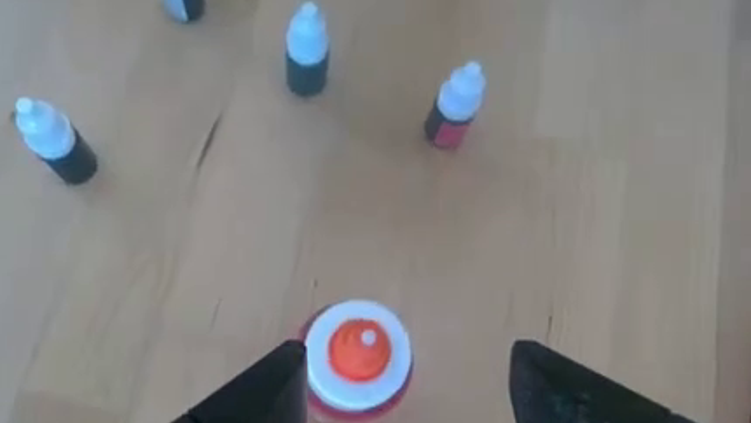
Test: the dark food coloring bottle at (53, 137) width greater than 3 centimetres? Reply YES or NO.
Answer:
NO.
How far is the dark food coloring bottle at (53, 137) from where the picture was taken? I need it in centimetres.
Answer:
Roughly 21.4 centimetres.
